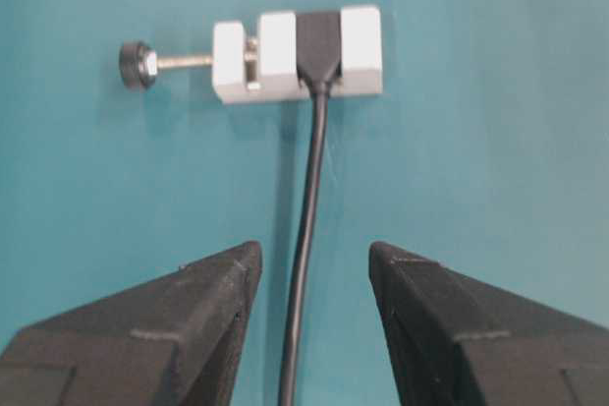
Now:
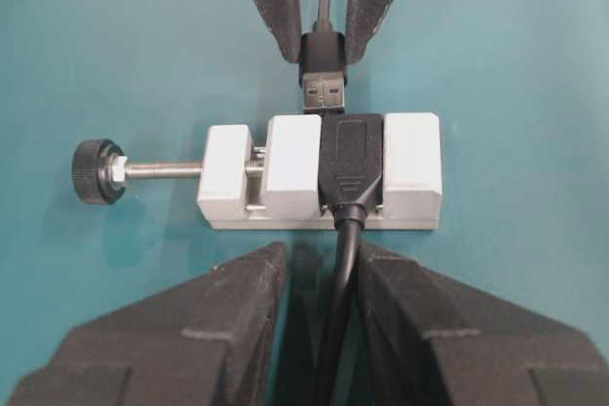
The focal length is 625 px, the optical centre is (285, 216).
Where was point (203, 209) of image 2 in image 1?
[216, 91]
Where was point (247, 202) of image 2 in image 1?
[247, 84]
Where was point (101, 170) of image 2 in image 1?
[140, 65]
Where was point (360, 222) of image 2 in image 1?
[327, 94]
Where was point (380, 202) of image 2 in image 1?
[340, 76]
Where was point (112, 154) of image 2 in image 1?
[146, 52]
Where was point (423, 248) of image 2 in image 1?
[374, 107]
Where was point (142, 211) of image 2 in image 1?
[170, 93]
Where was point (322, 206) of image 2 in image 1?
[300, 83]
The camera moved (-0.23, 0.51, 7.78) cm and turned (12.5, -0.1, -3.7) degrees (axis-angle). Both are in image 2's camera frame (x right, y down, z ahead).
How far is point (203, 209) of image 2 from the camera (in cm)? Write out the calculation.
Match in image 1: (216, 91)
Lens distortion: small
Without the rotation = (216, 91) rotated by (-12.5, 0.1, 3.7) degrees = (222, 225)
Parallax in x = 222 − 203 = 19 px
Pixels from centre = 222 − 285 = -63 px
Depth = (focal length × move right − pixels from centre × move ahead) / parallax = (625 × (-0.23) − (-63) × 7.78) / 19 = (-143.75 − (-490.14)) / 19 = 346.39 / 19 = 18.2 cm
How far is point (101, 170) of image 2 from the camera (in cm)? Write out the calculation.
Match in image 1: (140, 65)
Lens distortion: small
Without the rotation = (140, 65) rotated by (-12.5, 0.1, 3.7) degrees = (151, 195)
Parallax in x = 151 − 101 = 50 px
Pixels from centre = 151 − 285 = -134 px
Depth = (focal length × move right − pixels from centre × move ahead) / parallax = (625 × (-0.23) − (-134) × 7.78) / 50 = (-143.75 − (-1042.52)) / 50 = 898.77 / 50 = 18.0 cm
